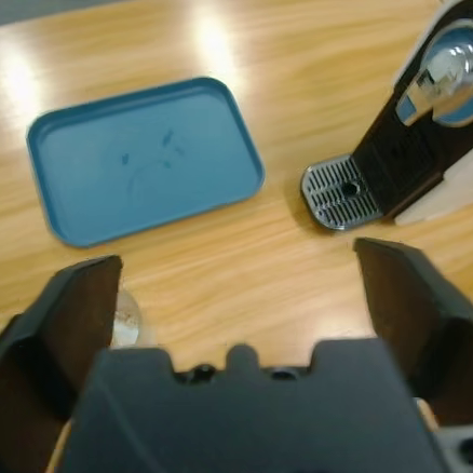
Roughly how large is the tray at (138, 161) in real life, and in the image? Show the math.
Actual span: about 24.0 cm
Edge pixels: (39, 188), (245, 127)
Span in pixels = sqrt((245 - 39)^2 + (188 - 127)^2) = 215 px
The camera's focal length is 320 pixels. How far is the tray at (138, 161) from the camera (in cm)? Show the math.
Depth = focal length * actual span / span in pixels = 320 * 24.0 / 215 = 35.7 cm
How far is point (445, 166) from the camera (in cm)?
25.9
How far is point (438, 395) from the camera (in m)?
0.083
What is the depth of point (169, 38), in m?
0.415
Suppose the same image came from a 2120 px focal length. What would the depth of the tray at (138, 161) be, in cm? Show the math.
Depth = focal length * actual span / span in pixels = 2120 * 24.0 / 215 = 236.7 cm
